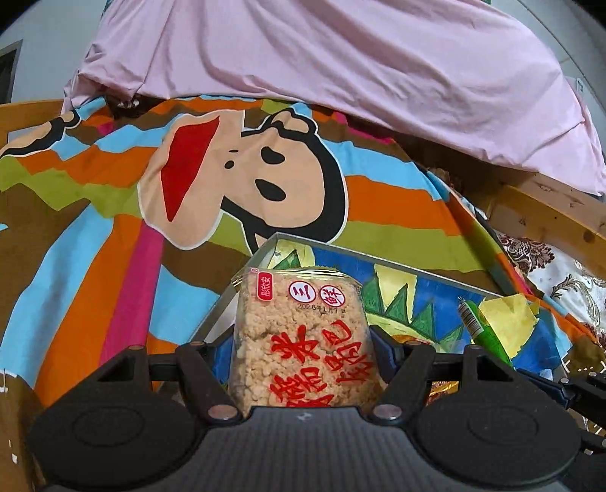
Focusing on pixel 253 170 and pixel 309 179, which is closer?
pixel 253 170

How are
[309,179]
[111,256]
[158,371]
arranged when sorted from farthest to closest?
[309,179], [111,256], [158,371]

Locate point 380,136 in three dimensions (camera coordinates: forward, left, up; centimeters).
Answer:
(54.3, -16.1, 27.0)

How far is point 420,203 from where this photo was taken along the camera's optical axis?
44.8 centimetres

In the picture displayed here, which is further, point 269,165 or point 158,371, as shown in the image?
point 269,165

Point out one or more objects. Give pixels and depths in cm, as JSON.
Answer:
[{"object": "pink quilt", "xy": [341, 76], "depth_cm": 50.3}, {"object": "striped cartoon-monkey bedsheet", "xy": [113, 227], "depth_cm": 22.8}]

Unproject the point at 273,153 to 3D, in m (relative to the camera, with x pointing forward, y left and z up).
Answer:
(0.404, 0.049, 0.166)

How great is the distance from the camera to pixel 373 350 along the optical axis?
0.12 metres

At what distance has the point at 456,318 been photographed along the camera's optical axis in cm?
29.1

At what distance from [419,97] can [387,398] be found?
629mm

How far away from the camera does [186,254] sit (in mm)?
248

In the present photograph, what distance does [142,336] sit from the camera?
6.43 inches

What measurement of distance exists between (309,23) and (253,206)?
51.9cm

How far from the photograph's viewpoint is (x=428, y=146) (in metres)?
0.59

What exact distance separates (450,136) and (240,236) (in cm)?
51.8

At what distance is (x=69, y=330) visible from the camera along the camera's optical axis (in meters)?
0.14

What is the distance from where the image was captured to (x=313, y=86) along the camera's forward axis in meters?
0.51

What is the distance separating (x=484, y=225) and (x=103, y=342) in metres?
0.59
